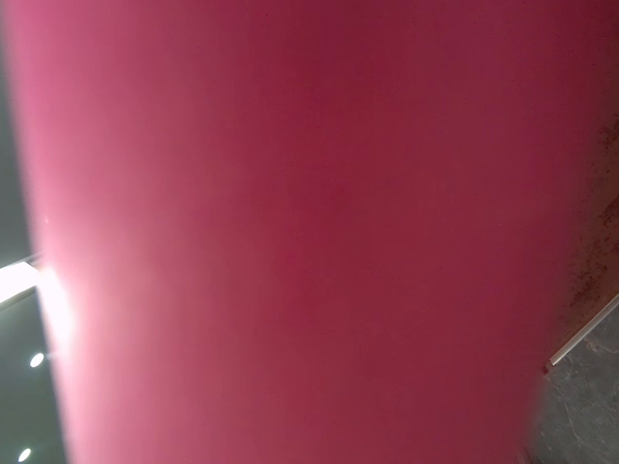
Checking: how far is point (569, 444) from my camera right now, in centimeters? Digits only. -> 46.5
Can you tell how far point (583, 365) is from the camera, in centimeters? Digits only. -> 51.1
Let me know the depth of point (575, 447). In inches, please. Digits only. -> 18.0
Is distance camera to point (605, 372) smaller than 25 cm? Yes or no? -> No.
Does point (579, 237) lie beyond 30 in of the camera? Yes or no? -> No.
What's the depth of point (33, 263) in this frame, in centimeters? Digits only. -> 68.1
